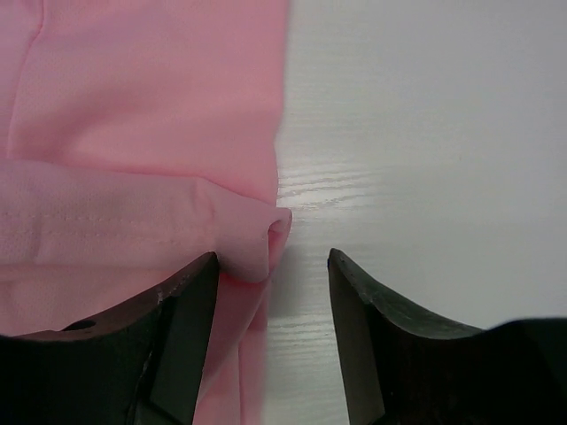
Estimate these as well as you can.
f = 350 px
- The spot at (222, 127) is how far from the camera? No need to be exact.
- Roughly 7 inches.
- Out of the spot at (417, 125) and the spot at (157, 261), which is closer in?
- The spot at (157, 261).
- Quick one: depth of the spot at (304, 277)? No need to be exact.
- Roughly 7 inches.
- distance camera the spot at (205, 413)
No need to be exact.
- Roughly 6 inches.
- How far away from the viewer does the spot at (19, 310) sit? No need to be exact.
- Roughly 6 inches.
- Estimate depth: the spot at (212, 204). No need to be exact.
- Roughly 6 inches.
